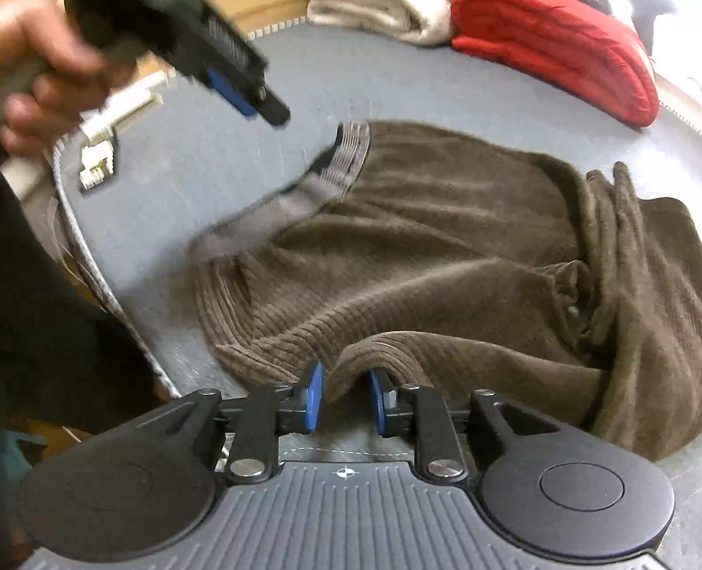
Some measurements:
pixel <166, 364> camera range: 31.1 centimeters
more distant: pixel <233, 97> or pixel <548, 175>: Pixel <548, 175>
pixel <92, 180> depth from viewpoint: 51.1 centimeters
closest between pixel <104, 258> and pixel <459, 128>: Pixel <104, 258>
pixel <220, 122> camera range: 58.8 centimeters
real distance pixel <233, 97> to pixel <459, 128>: 41.5 centimeters
